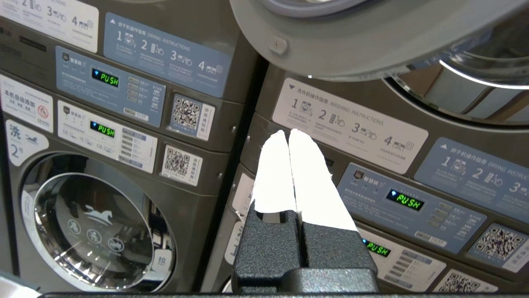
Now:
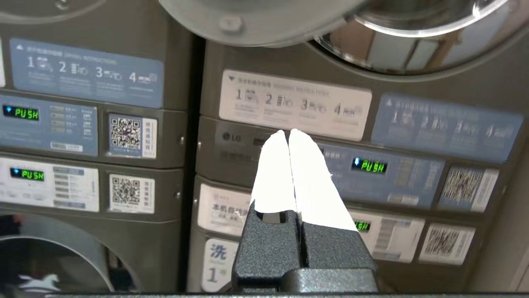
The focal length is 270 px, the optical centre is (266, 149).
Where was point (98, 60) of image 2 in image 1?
[174, 44]
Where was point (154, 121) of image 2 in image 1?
[213, 108]
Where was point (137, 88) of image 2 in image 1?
[204, 76]
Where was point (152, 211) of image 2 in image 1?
[195, 184]
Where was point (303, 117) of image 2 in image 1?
[351, 139]
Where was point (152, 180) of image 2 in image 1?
[200, 158]
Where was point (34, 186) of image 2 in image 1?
[106, 140]
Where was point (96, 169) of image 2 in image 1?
[156, 138]
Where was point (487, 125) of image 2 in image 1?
out of view
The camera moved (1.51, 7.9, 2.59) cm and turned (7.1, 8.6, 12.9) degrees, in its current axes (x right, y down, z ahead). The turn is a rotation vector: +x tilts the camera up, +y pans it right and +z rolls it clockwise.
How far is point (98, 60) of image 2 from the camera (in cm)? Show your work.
Match in image 1: (174, 44)
Lens distortion: small
Without the rotation = (174, 44) rotated by (-7.1, -8.6, -12.9) degrees = (112, 103)
Parallax in y = 103 - 60 = 43 px
Pixels from centre = 103 - 149 = -46 px
Depth = (focal length * move down - pixels from centre * move ahead) / parallax = (270 * 7.9 - (-46) * 2.59) / 43 = (2133 - (-119.14)) / 43 = 2252.14 / 43 = 52.4 cm
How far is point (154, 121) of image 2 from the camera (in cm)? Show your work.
Match in image 1: (213, 108)
Lens distortion: small
Without the rotation = (213, 108) rotated by (-7.1, -8.6, -12.9) degrees = (166, 158)
Parallax in y = 158 - 121 = 37 px
Pixels from centre = 158 - 149 = 9 px
Depth = (focal length * move down - pixels from centre * move ahead) / parallax = (270 * 7.9 - 9 * 2.59) / 37 = (2133 - 23.31) / 37 = 2109.69 / 37 = 57.0 cm
